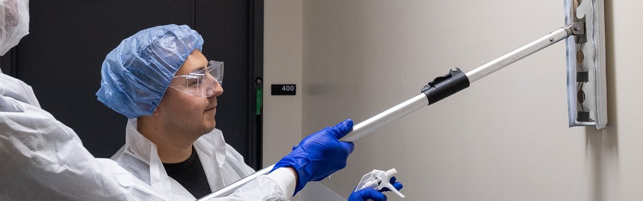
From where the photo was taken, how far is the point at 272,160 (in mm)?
3206

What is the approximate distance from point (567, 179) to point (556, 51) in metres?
0.24

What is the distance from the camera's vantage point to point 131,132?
170 cm

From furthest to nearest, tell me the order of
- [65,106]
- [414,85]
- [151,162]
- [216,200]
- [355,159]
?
[65,106], [355,159], [414,85], [151,162], [216,200]

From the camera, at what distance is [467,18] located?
5.43 ft

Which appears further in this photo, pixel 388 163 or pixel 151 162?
pixel 388 163

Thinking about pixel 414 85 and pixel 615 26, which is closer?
pixel 615 26

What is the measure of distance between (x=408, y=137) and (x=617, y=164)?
88 cm

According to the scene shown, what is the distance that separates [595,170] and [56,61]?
8.12 ft

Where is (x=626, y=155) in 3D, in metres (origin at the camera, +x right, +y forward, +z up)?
(0.50, 1.15, -0.09)

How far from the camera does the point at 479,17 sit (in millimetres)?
1595

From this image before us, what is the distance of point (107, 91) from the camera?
1.76 meters

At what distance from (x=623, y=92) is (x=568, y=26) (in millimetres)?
140

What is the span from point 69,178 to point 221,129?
238 cm

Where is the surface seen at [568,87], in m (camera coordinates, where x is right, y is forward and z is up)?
(0.43, 1.21, 0.02)

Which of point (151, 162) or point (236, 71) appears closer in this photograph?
point (151, 162)

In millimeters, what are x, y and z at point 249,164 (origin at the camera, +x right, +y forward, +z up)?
(-352, 3169, -309)

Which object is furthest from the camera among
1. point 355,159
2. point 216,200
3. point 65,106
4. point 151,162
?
point 65,106

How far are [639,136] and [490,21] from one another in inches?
19.7

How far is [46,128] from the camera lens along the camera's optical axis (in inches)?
32.5

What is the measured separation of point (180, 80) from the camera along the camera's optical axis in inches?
67.4

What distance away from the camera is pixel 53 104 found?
118 inches

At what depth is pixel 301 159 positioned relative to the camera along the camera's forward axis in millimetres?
1331
